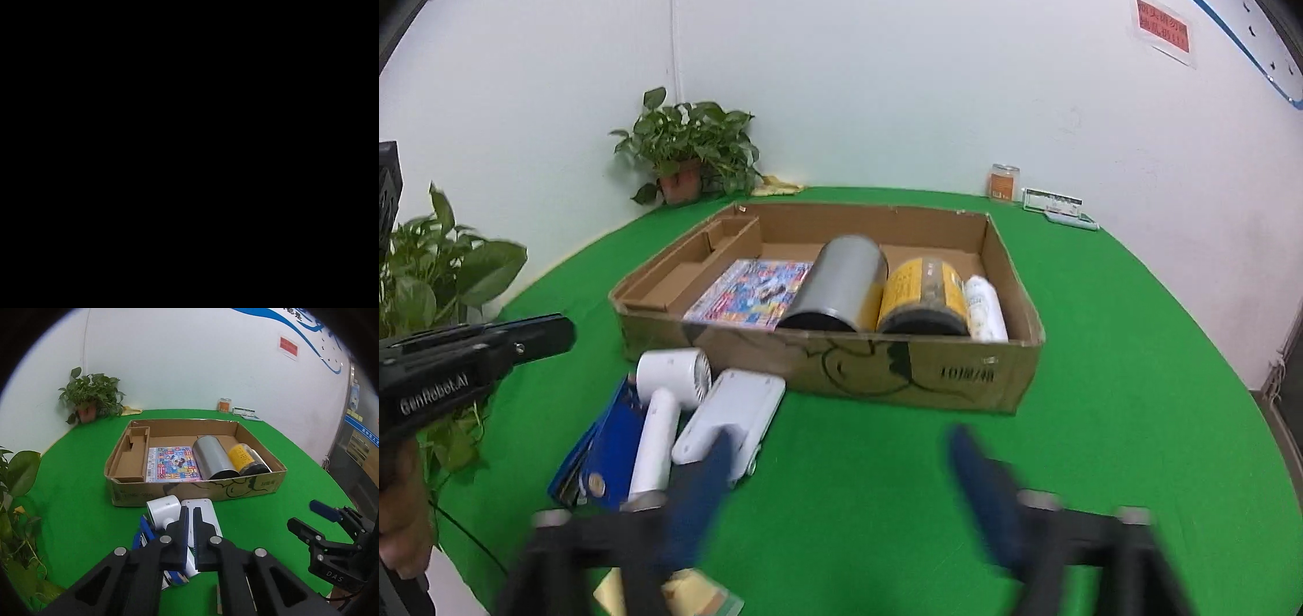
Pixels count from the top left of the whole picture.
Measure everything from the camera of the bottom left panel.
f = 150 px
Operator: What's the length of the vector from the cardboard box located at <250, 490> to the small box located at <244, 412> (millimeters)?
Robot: 853 mm.
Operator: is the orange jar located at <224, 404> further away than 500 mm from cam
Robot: Yep.
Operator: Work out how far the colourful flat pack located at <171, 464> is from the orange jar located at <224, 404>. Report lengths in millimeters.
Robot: 822 mm.
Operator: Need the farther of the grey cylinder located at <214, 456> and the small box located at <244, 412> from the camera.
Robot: The small box.
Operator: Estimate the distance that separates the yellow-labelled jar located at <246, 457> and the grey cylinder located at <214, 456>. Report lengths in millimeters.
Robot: 83 mm.
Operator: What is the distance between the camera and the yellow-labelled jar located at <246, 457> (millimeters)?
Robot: 343 mm.
